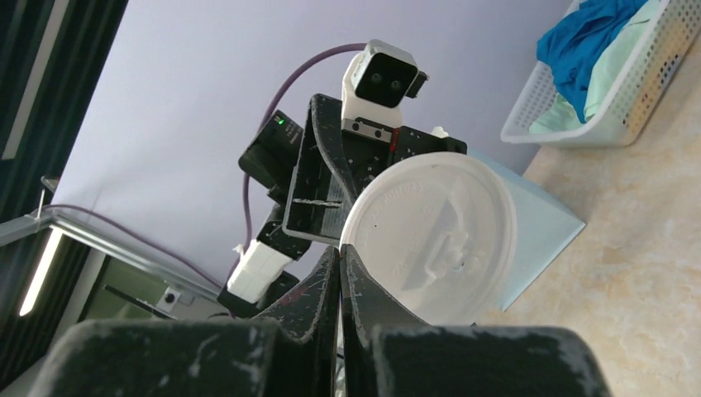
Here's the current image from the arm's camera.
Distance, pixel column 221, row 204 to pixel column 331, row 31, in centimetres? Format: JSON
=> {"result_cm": 46.9}
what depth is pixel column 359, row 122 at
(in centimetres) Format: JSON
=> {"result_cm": 28.4}
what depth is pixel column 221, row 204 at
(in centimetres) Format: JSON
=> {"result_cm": 85.6}
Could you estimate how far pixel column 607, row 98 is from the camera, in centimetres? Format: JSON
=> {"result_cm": 50.2}
